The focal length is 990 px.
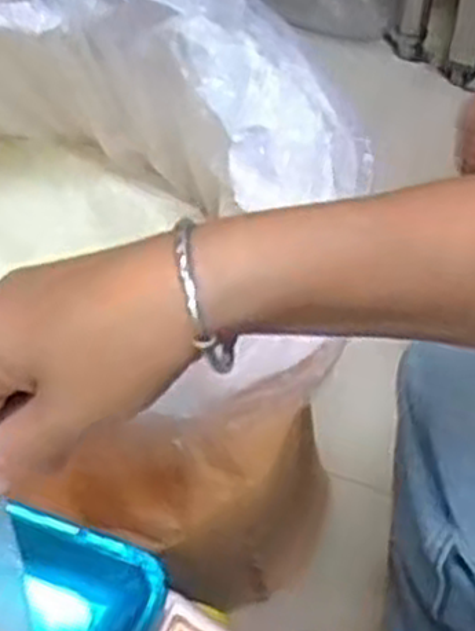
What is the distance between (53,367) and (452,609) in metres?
0.38

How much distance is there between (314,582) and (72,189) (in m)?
0.44

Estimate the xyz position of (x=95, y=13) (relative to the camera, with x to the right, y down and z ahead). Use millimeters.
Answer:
(-92, -194, 623)

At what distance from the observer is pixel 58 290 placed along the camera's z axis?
341 mm

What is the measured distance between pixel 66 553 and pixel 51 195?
0.36 m

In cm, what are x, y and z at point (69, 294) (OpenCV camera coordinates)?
(-5.6, -0.8, 33.8)

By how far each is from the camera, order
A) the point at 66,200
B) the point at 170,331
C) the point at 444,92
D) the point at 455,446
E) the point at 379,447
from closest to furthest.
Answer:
the point at 170,331
the point at 455,446
the point at 66,200
the point at 379,447
the point at 444,92

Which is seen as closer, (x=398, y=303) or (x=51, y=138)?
(x=398, y=303)

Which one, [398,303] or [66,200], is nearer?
[398,303]

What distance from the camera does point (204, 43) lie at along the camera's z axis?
579 mm

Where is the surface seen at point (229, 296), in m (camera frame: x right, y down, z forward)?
(-0.003, -0.007, 0.327)

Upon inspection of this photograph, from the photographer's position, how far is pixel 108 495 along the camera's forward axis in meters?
0.57

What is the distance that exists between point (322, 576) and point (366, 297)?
0.68 m

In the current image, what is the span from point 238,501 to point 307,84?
24.7 centimetres

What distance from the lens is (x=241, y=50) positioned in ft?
1.89

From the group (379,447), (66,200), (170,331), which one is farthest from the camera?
(379,447)

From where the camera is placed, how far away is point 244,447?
585 mm

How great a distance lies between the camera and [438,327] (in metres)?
0.37

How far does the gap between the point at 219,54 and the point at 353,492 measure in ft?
1.77

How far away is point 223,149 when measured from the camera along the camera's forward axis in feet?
1.89

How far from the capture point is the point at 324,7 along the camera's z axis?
1.33 metres

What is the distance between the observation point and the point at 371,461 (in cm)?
97.6
